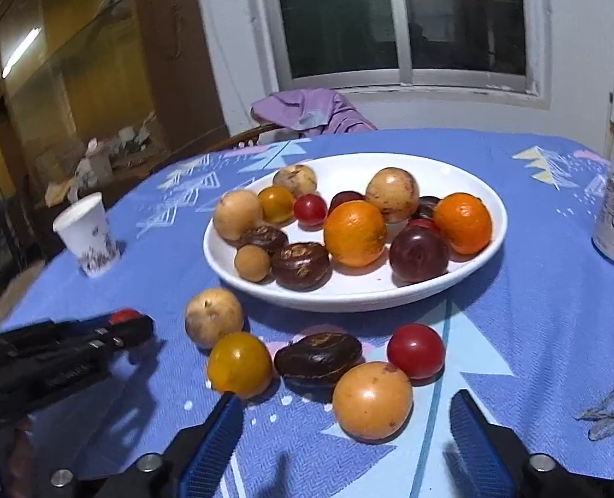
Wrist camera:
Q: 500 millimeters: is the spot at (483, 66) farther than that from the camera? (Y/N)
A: Y.
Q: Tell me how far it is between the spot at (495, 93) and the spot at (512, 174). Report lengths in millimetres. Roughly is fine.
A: 1026 millimeters.
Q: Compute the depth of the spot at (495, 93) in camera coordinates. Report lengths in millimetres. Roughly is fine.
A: 1094 millimeters.
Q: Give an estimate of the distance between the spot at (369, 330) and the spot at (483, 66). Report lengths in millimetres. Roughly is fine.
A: 1410 millimeters.
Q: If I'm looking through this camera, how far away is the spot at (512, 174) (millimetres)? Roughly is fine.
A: 366 millimeters.
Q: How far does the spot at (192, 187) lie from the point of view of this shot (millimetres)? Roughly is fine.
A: 528 millimeters.
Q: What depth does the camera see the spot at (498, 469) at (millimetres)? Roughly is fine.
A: 58 millimeters.
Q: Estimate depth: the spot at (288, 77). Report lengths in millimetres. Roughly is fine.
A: 1427 millimeters.
